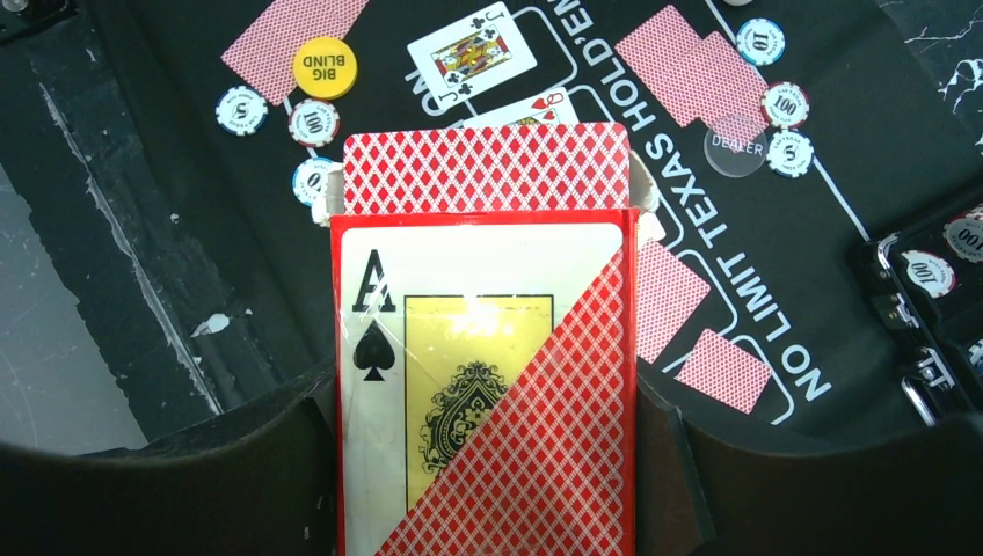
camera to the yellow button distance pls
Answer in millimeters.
397 millimetres
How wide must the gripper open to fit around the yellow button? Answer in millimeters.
49 millimetres
